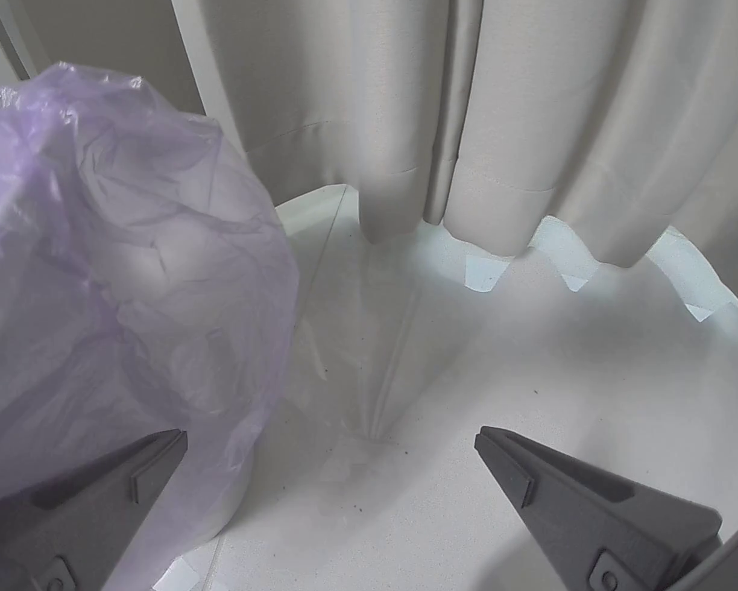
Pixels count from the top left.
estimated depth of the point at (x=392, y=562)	18.8 cm
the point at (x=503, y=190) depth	24.0 cm
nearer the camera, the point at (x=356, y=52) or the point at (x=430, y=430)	the point at (x=356, y=52)
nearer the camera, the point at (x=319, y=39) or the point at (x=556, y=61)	the point at (x=556, y=61)
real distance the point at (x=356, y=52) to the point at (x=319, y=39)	6.8 cm
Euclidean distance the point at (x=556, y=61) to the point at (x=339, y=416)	29.5 cm
